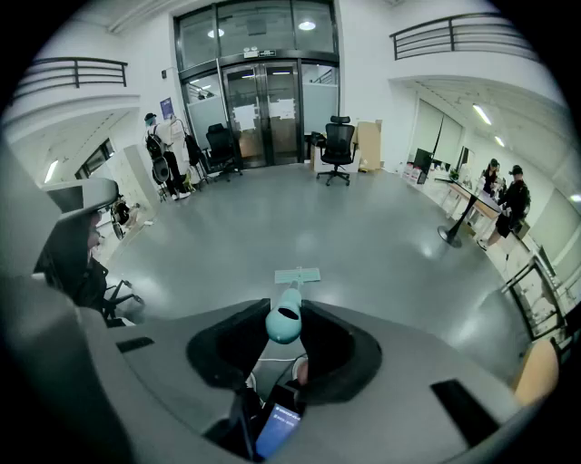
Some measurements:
What is the distance between the camera and point column 235, row 233? Round it. 5 ft
Of the two, the black office chair located at column 339, row 146 and point column 333, row 262, which is closest to the camera? Point column 333, row 262
Depth of point column 367, row 133 from the viewer? Round it. 8 ft
Can you tell me which is farther away, point column 388, row 161 or the handle located at column 284, row 322? Point column 388, row 161
How far off is point column 305, row 190 from whoever took this picture? Round it. 7 ft
What's the distance between the handle located at column 284, row 322 and point column 388, row 161? Round it. 15 ft
What's the camera depth reading for point column 248, row 174? Round it. 10 ft
